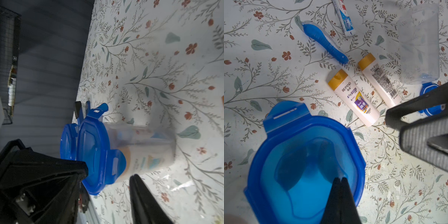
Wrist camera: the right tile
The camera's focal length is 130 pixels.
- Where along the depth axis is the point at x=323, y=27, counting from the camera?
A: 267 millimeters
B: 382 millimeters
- A
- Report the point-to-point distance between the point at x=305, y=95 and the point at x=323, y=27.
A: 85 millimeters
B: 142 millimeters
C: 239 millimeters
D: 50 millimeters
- B
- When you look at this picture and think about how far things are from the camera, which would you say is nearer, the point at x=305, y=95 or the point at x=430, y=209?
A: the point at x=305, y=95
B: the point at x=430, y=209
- A
